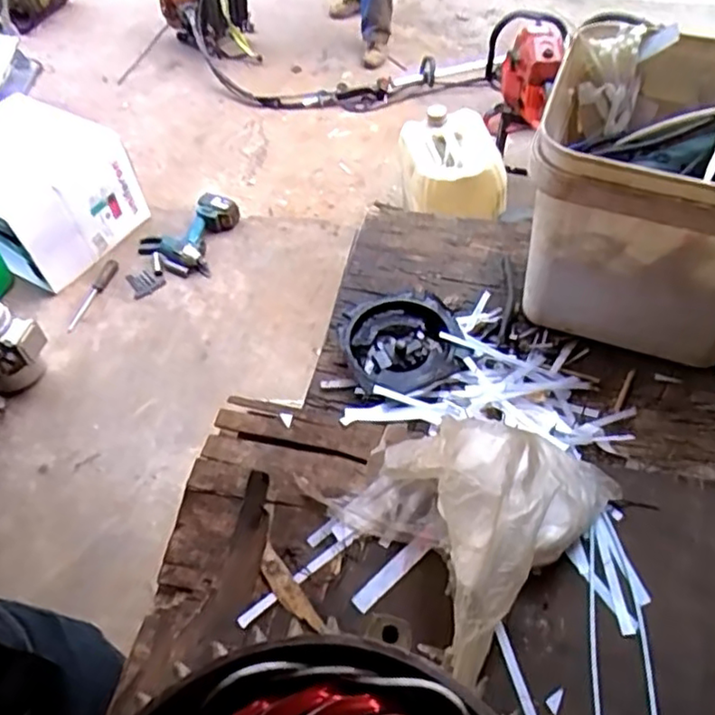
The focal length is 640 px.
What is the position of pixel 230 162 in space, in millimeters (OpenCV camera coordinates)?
(-467, -728, 2421)

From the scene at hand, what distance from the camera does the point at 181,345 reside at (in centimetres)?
168.1

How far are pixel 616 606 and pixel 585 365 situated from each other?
21.3cm

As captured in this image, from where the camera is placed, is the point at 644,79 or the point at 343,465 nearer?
the point at 343,465

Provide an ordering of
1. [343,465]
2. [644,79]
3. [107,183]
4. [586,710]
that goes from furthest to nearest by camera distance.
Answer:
[107,183] → [644,79] → [343,465] → [586,710]

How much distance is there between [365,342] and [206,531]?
0.217 m

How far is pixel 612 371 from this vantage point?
57.4cm

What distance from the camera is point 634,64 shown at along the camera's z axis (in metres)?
0.545

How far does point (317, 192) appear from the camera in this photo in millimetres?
2296

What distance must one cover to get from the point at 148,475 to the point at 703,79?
128.2cm

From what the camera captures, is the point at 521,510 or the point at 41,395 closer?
the point at 521,510

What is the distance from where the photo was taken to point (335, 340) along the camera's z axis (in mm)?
608

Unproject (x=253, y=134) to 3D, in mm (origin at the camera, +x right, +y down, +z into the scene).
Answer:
(-423, -917, 2660)

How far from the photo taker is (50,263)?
5.942ft

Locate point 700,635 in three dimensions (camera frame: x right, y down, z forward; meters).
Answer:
(0.238, 0.192, 0.435)

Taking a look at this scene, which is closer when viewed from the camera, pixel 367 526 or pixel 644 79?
pixel 367 526

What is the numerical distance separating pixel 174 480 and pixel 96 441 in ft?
0.718

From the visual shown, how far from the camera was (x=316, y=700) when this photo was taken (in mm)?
263

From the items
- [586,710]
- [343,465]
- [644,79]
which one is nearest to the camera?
[586,710]

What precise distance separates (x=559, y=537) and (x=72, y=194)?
1.731m

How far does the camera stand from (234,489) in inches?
19.76

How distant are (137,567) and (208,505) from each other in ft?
3.210

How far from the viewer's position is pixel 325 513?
498 mm
